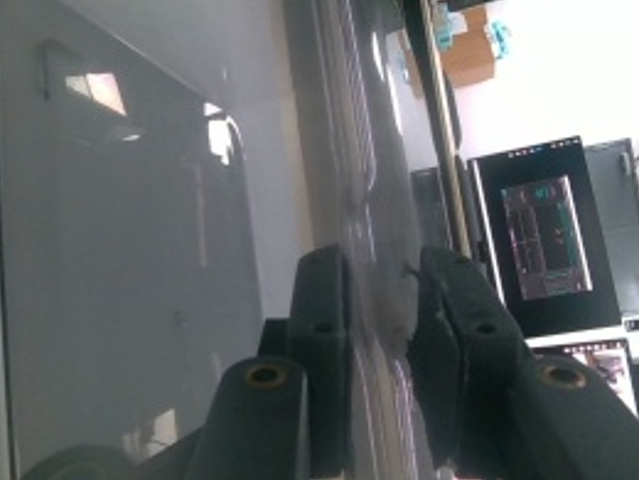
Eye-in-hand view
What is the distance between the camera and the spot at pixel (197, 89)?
About 27.5 cm from the camera.
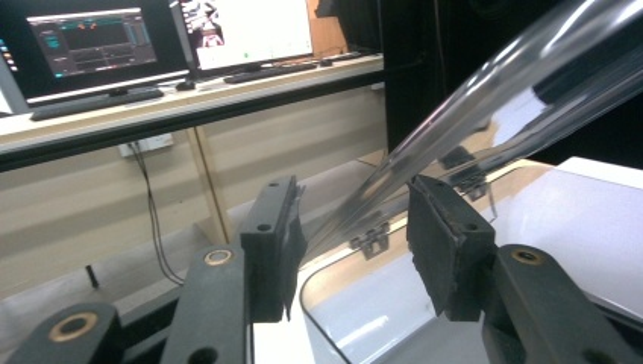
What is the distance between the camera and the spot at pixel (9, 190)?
About 97.7 cm from the camera.
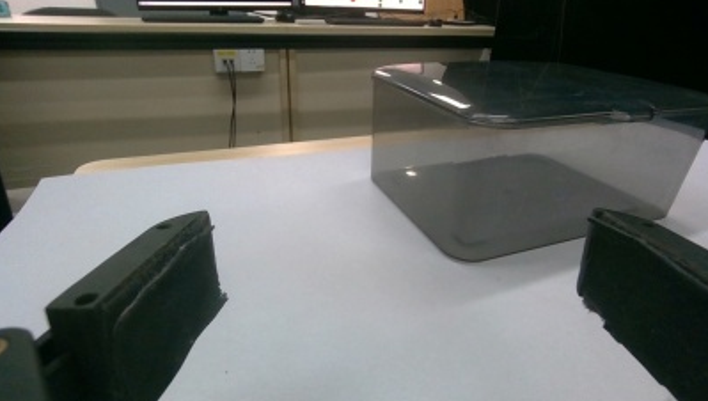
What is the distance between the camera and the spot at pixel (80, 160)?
About 130.8 cm from the camera.
